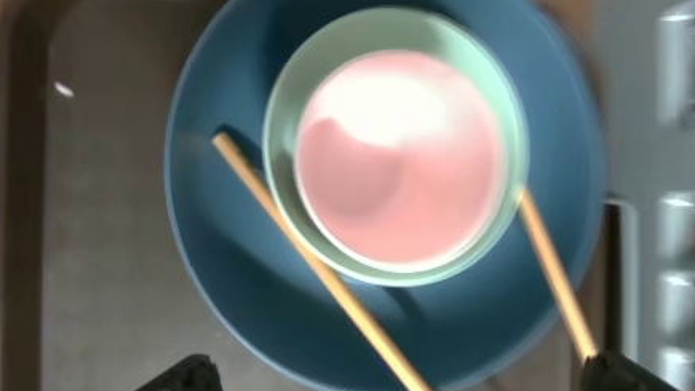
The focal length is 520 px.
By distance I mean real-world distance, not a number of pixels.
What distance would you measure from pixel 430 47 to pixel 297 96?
0.062 metres

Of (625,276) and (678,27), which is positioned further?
(625,276)

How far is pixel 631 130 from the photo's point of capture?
27.3cm

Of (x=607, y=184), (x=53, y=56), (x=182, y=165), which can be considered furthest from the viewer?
(x=607, y=184)

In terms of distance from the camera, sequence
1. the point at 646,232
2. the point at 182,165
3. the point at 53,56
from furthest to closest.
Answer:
the point at 646,232 → the point at 53,56 → the point at 182,165

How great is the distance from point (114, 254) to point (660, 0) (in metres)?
0.299

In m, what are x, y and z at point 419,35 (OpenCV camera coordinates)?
(0.031, -0.069, 0.223)

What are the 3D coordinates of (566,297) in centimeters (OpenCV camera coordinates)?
(10.3, 4.8, 23.5)

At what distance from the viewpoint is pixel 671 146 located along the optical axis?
24.9 cm

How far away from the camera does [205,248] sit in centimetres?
21.9

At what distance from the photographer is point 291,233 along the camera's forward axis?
0.229m

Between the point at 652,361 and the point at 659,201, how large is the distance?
8.5cm

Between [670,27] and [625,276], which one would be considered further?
[625,276]

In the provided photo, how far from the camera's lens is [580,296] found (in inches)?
11.75

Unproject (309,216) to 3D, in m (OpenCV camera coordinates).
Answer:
(-0.015, 0.009, 0.217)

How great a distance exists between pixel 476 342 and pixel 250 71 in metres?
0.163

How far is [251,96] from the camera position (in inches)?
9.52

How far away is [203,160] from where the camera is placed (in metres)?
0.226

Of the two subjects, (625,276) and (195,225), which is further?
(625,276)

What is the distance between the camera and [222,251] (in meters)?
0.234

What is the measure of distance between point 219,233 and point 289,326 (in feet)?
0.171

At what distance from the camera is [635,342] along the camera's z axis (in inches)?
10.67

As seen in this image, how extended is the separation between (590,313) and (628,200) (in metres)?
0.072
